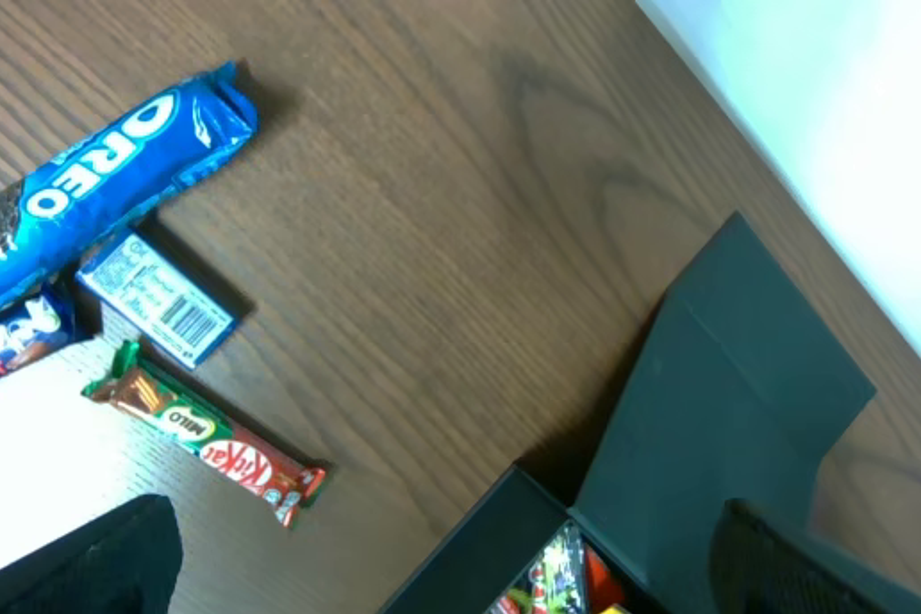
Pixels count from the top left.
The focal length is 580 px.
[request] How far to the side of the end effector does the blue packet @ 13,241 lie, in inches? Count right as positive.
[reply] -8.0
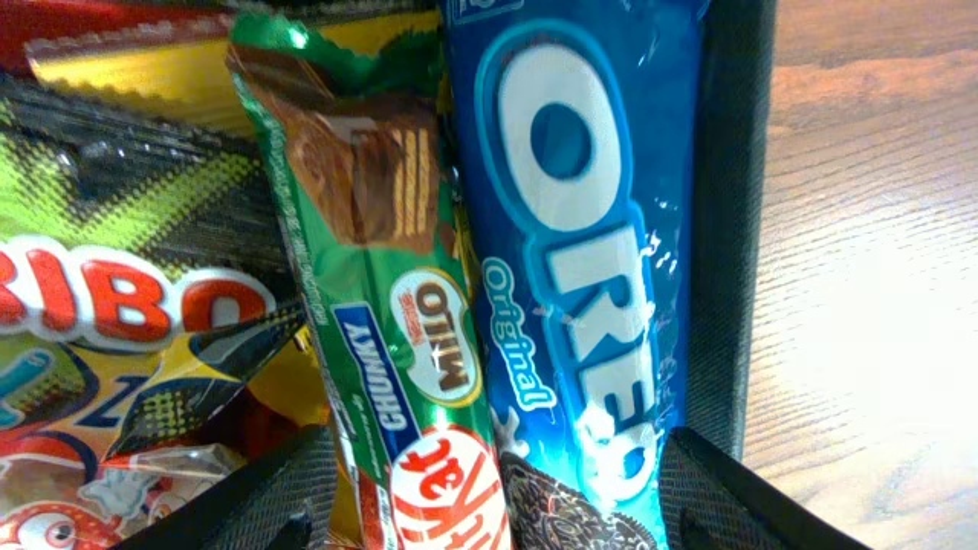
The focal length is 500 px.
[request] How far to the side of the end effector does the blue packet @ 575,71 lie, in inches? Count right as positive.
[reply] 0.5
